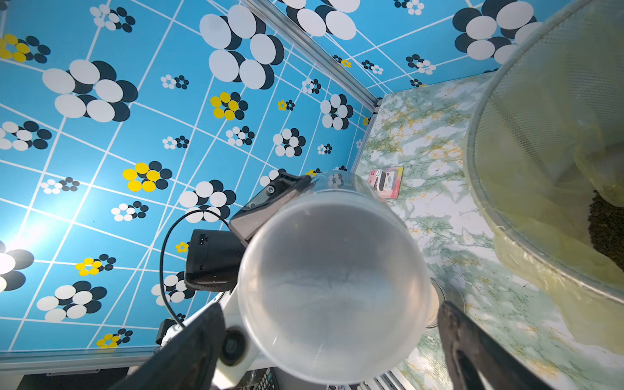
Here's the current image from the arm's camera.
How much further away from here is the surface at (549, 354) than the surface at (559, 257)? Answer: 16.2 centimeters
How much further away from here is the surface at (308, 90) than the surface at (133, 59)? Answer: 23.9 centimeters
Compute the norm of the vector from the surface at (549, 354) to the surface at (559, 257). Answer: 29.3 centimeters
